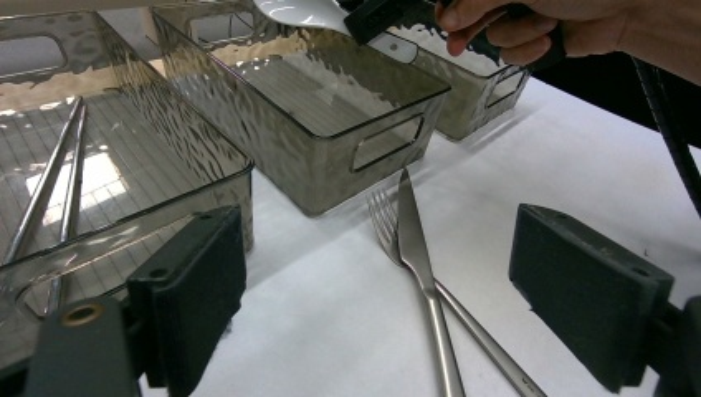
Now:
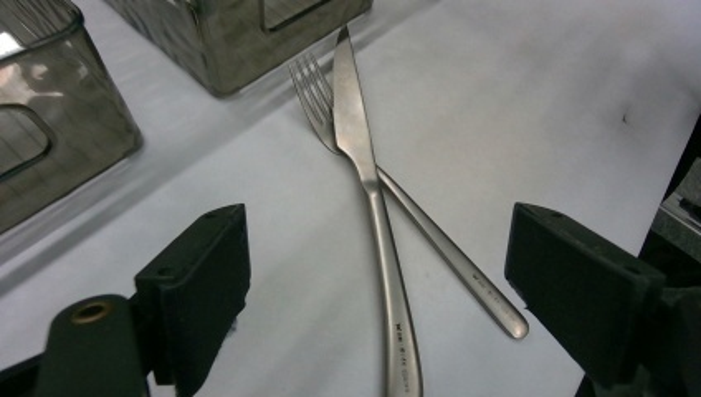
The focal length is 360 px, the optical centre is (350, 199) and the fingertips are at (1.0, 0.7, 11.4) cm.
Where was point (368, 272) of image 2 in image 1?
[429, 368]
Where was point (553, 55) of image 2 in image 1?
[572, 197]
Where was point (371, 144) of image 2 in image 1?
[428, 260]
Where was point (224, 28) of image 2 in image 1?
[325, 168]
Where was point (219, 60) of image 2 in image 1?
[316, 189]
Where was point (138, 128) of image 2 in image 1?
[253, 235]
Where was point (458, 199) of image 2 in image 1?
[504, 311]
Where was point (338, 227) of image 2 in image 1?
[402, 325]
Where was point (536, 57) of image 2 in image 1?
[558, 198]
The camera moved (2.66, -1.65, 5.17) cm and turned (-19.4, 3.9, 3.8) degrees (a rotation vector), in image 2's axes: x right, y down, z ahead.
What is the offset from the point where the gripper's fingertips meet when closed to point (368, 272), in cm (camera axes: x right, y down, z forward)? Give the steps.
Match in image 1: (429, 368)
Lens distortion: small
Corrected for the turn = (429, 368) rotated by (19.4, -3.9, -3.8) degrees = (404, 230)
Shift in y = 230 − 272 = -42 px
Pixels from centre = 230 − 199 = 31 px
Depth = (focal length × move down − pixels from centre × move ahead) / shift = (360 × (-1.65) − 31 × 5.17) / (-42) = (-594 − 160.27) / (-42) = -754.27 / (-42) = 18.0 cm
Right of the camera = (x − centre x) × depth / focal length = (368 − 350) × 18.0 / 360 = 0.9 cm
Down from the camera = (y − centre y) × depth / focal length = (272 − 199) × 18.0 / 360 = 3.6 cm
Offset = (right, down, depth) − fingertips = (0.9, 3.6, 18.0) − (1.0, 0.7, 11.4) = (-0.1, 2.9, 6.6) cm
Is that point where the fingertips would close? no
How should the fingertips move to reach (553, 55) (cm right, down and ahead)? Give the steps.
Match in image 1: (572, 197)
Lens distortion: small
Corrected for the turn = (572, 197) rotated by (19.4, -3.9, -3.8) degrees = (548, 58)
Shift in x = 548 − 553 = -5 px, too small to triangulate
Depth ≈ 29.0 cm
Right of the camera ≈ 16.5 cm
Down from the camera ≈ -11.7 cm
Offset = (right, down, depth) − fingertips = (16.5, -11.7, 29.0) − (1.0, 0.7, 11.4) = (15.5, -12.4, 17.6) cm
Is that point where the fingertips would close? no
